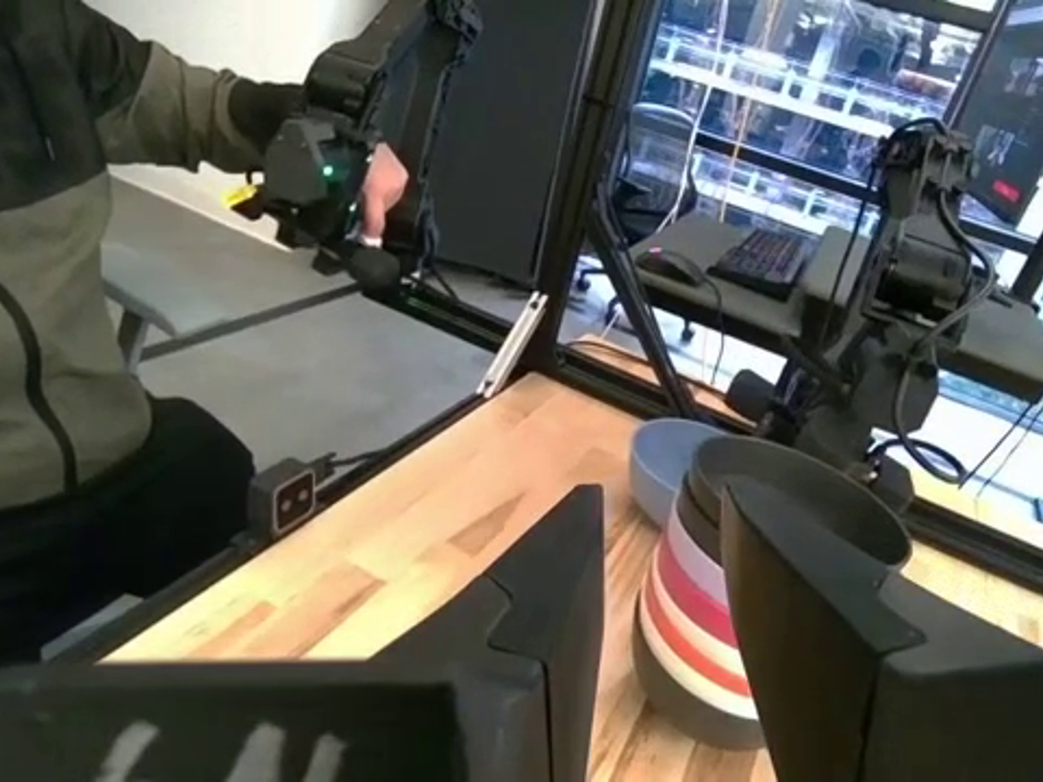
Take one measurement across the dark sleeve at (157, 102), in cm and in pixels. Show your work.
Real size ≈ 12.5 cm
Edge pixels: (134, 162), (176, 57)
Size in pixels = √((176 − 134)² + (162 − 57)²) = 113 px
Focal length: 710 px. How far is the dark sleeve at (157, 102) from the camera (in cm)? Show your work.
Distance = focal length × real size ÷ size in pixels = 710 × 12.5 ÷ 113 = 78.5 cm
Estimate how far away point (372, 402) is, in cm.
236.2
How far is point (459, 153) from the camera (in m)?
3.19
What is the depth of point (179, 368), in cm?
224.2
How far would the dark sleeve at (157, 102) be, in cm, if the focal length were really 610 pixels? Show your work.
Distance = focal length × real size ÷ size in pixels = 610 × 12.5 ÷ 113 = 67.5 cm
